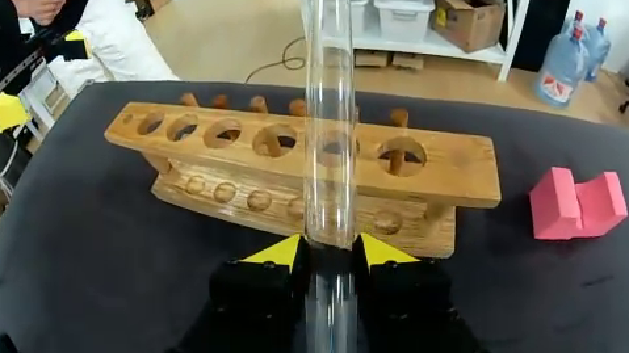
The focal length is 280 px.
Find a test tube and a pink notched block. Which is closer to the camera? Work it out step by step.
Test tube: pixel (331, 103), depth ~ 10.7 cm
Pink notched block: pixel (570, 210), depth ~ 13.5 cm
Compare the depths: 10.7 < 13.5
Answer: test tube
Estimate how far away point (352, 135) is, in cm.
11.1
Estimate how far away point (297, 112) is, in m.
0.160
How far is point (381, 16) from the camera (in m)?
1.309
